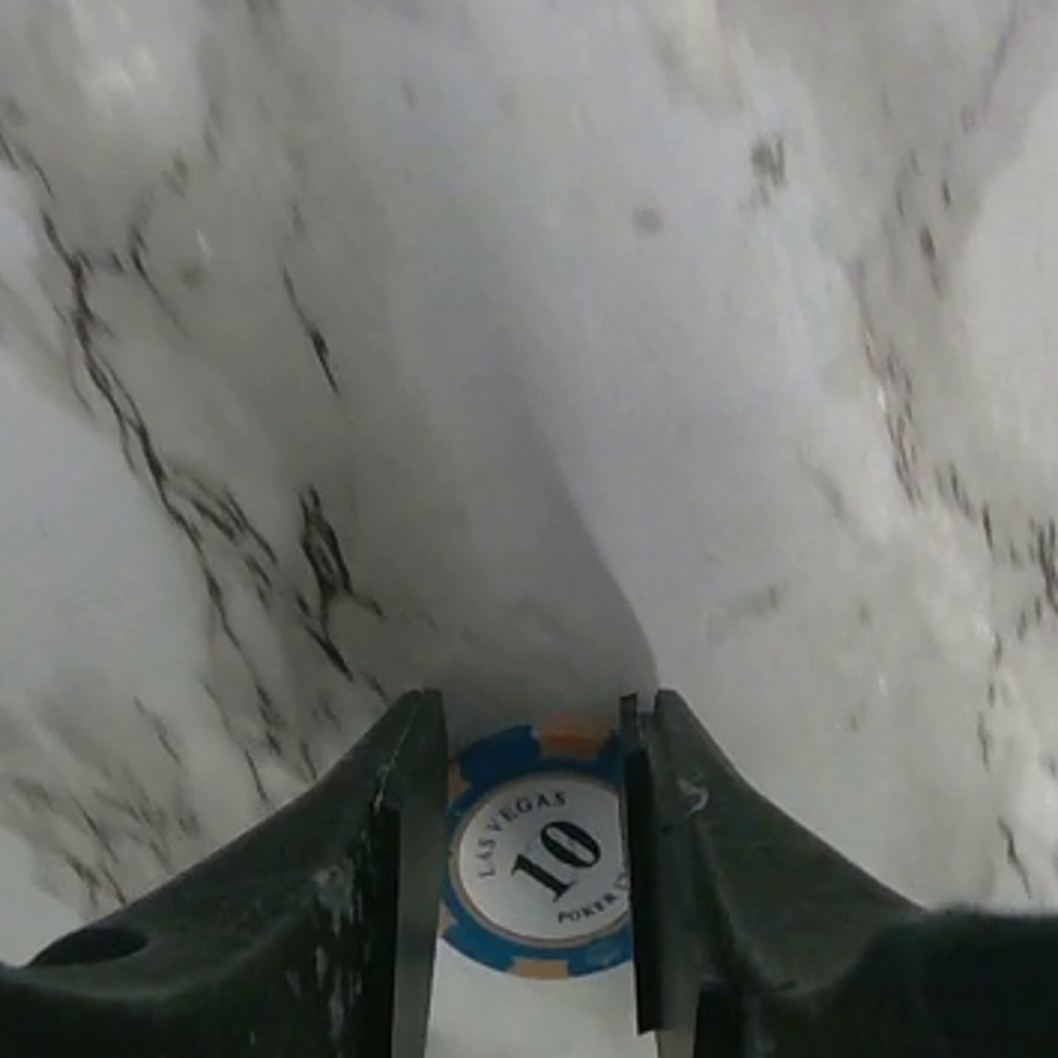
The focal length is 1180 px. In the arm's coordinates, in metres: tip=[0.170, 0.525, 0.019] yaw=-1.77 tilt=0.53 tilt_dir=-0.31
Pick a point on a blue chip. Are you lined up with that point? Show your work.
Blue chip: at (536, 910)
Going straight down, the gripper lands at: (554, 702)
Offset right in the picture: about -0.003 m
Offset up in the picture: about -0.029 m
Picture right, in the arm's axes = (cos(yaw), sin(yaw)) = (cos(-1.77), sin(-1.77)) = (-0.198, -0.980)
Picture up, in the arm's axes = (-sin(yaw), cos(yaw)) = (0.980, -0.198)
Move = offset right * picture right + offset up * picture up = -0.003 * (-0.198, -0.980) + (-0.029) * (0.980, -0.198) = (-0.028, 0.009) m
Target = tip + move = (0.170, 0.525) + (-0.028, 0.009) = (0.142, 0.534) m
Distance to move = sqrt((-0.028)^2 + 0.009^2) = 0.029 m
Lined up (within 0.02 m)? 0.029 >= 0.02, so no
